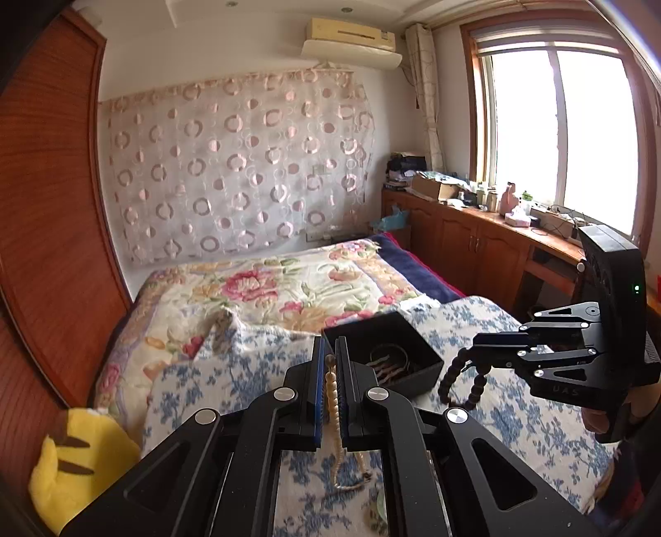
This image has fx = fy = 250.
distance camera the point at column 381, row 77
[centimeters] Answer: 174.9cm
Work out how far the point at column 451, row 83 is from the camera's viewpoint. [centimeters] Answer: 149.2cm
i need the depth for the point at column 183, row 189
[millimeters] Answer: 1653mm
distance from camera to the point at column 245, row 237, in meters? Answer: 2.020m
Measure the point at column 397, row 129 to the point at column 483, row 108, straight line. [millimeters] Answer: 861mm
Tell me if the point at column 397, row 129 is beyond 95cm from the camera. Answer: yes
